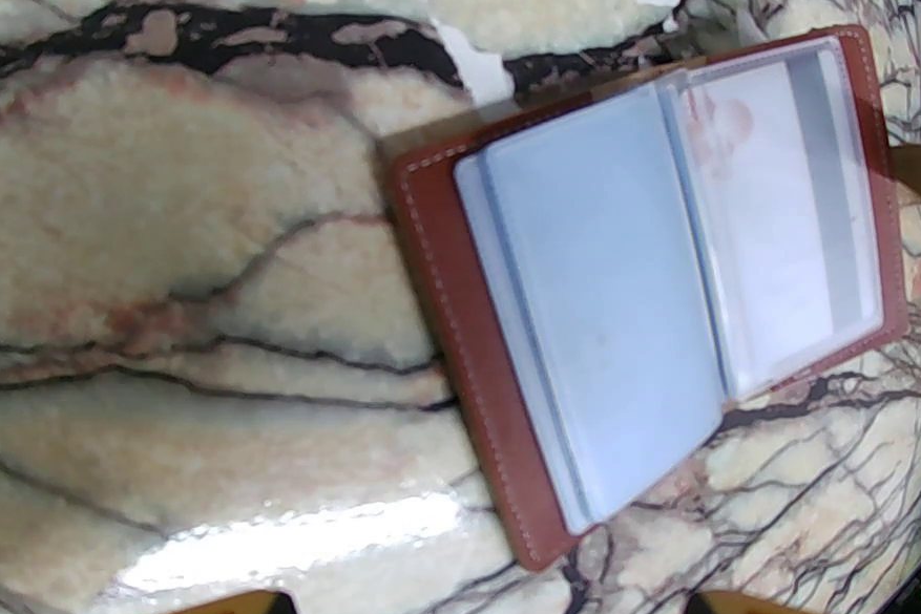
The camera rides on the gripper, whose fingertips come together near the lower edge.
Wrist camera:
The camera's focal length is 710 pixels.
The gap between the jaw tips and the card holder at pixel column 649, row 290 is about 0.098m.
